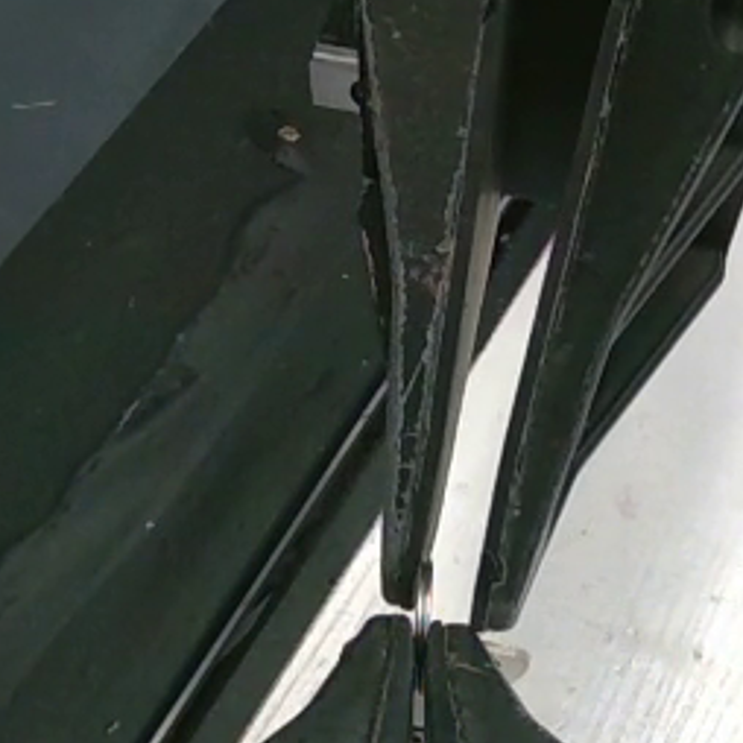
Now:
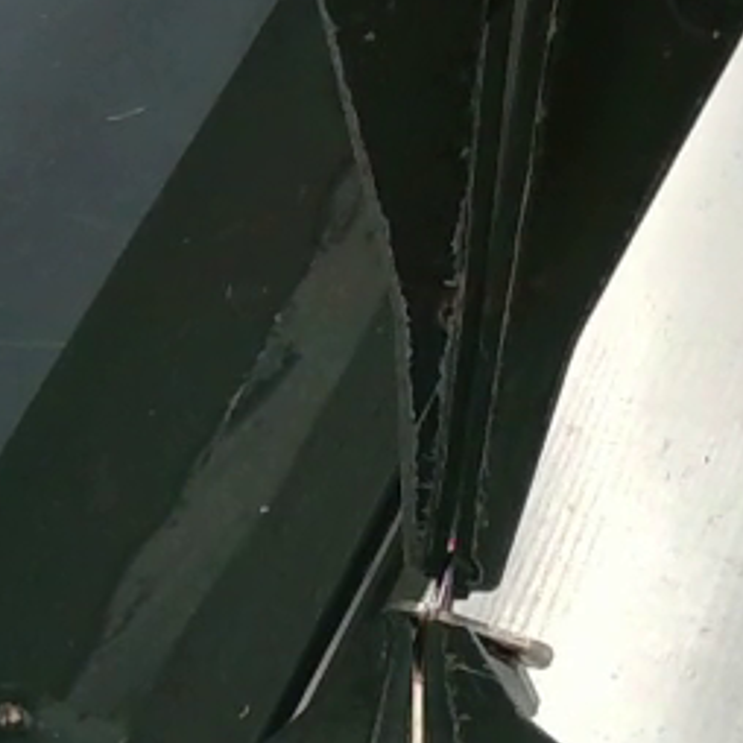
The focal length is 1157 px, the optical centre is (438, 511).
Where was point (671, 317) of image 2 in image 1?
hidden
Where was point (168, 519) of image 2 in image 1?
[46, 522]
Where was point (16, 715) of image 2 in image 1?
out of view
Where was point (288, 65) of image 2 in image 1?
[209, 91]
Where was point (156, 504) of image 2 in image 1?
[34, 506]
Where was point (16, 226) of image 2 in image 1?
out of view
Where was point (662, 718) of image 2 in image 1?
out of view
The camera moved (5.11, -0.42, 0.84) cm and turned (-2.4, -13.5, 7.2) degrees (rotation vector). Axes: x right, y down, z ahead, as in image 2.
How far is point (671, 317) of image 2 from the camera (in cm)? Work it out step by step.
In image 1: hidden, so can't triangulate
Estimated depth ≈ 35.5 cm
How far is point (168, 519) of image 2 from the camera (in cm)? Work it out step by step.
In image 1: (46, 522)
Lens distortion: small
Corrected for the turn = (46, 522) rotated by (2.4, 13.5, -7.2) degrees = (333, 504)
Shift in x = 333 - 168 = 165 px
Pixels from centre = 333 - 438 = -105 px
Depth = (focal length × move right - pixels from centre × move ahead) / shift = (1157 × 5.11 - (-105) × 0.84) / 165 = (5912.27 - (-88.2)) / 165 = 6000.47 / 165 = 36.4 cm
